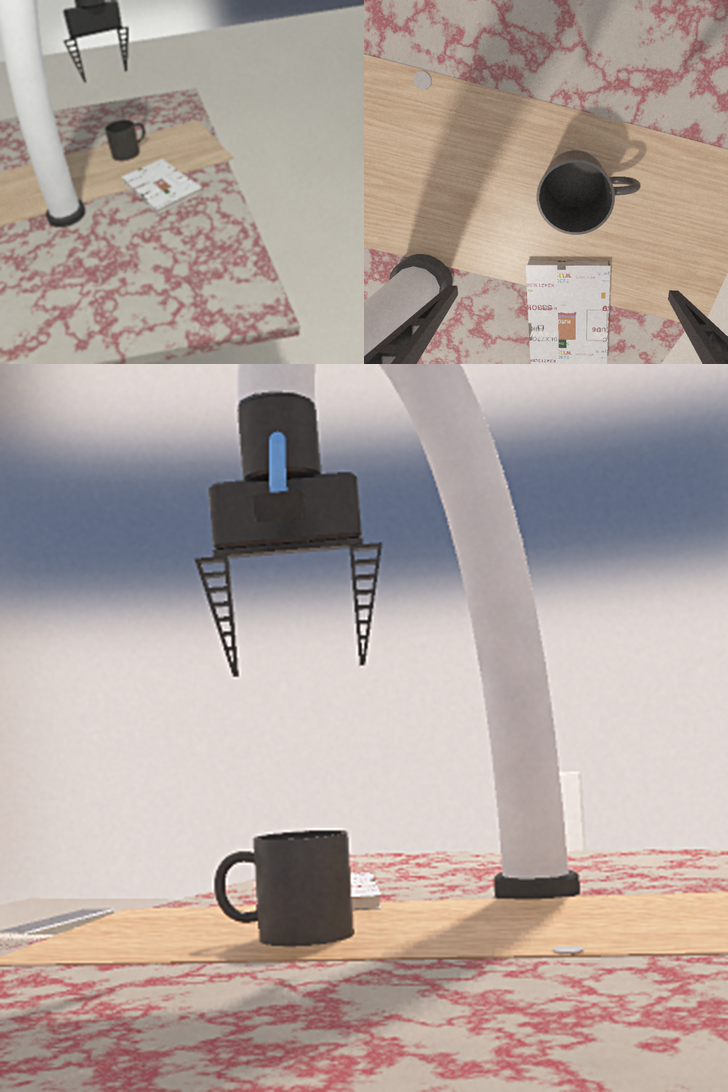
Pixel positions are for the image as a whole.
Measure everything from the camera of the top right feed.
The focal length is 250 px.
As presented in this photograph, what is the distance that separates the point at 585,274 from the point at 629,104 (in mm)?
252

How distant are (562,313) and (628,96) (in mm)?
338

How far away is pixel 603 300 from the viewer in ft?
1.25

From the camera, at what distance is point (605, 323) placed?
15.39 inches

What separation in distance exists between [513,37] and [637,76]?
0.548 feet

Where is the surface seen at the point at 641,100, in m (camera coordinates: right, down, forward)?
(0.128, -0.109, 0.325)

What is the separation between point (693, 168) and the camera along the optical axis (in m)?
0.34

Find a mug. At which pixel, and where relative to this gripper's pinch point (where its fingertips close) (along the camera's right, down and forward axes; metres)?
[579, 192], offset (0.039, -0.041, 0.227)

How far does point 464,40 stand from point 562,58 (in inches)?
5.08

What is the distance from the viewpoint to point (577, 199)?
360 millimetres

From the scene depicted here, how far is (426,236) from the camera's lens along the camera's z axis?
0.40 metres

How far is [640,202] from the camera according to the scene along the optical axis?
1.165 ft

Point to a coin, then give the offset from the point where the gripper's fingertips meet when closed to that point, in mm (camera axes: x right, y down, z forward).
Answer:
(422, 80), offset (-172, -192, 218)

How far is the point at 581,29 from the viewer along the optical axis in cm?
31.5

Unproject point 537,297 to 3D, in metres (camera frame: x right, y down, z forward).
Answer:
(-0.012, 0.180, 0.393)

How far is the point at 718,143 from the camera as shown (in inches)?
12.84

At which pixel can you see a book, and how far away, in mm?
[568, 310], 393 mm
